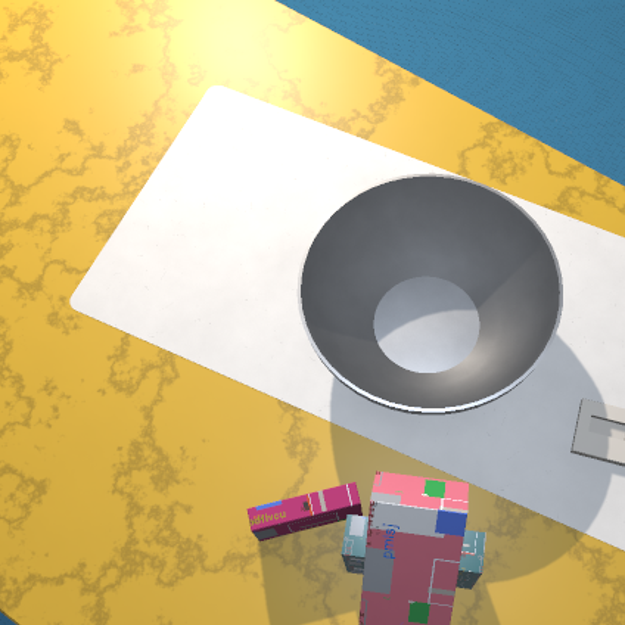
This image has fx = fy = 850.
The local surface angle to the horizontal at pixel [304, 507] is 1 degree.
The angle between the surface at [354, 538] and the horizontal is 0 degrees.
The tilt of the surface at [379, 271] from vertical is 53 degrees.
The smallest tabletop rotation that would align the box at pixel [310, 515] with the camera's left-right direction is 12 degrees.
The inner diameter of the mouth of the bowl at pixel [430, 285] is 223 mm.
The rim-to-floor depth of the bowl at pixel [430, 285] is 80 mm.
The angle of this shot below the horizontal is 64 degrees.
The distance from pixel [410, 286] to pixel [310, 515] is 250 mm.
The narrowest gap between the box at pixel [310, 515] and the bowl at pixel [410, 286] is 66 mm.
